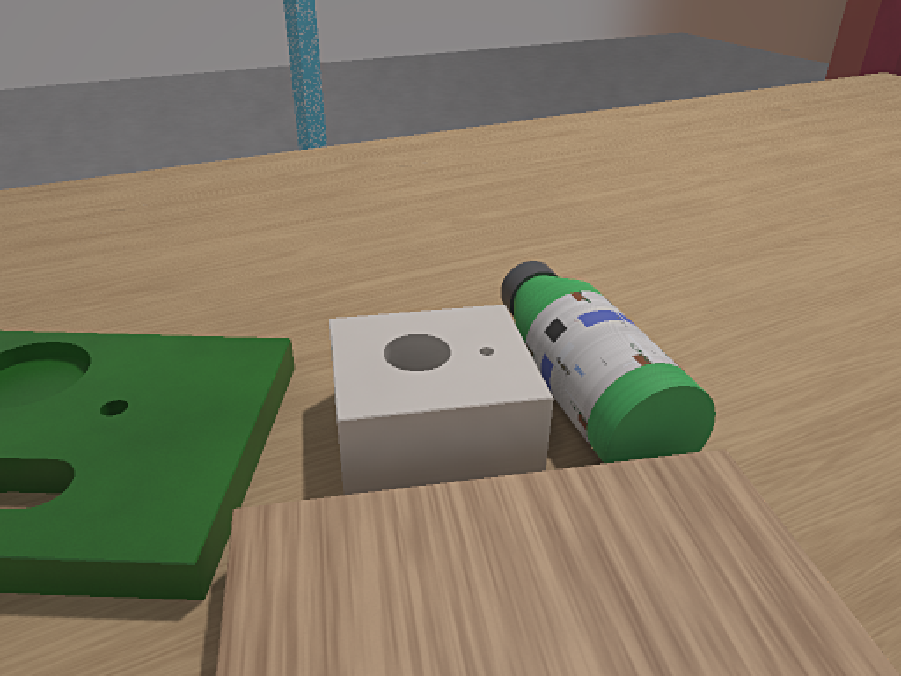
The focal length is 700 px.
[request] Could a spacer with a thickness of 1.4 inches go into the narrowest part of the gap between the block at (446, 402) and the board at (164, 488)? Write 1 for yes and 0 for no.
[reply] 0
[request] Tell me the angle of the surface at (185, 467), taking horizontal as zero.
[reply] approximately 0°
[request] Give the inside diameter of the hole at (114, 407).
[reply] approximately 0.4 inches
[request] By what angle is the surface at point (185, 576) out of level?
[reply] approximately 90°
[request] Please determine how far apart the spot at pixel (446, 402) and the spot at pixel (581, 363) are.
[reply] approximately 2.3 inches
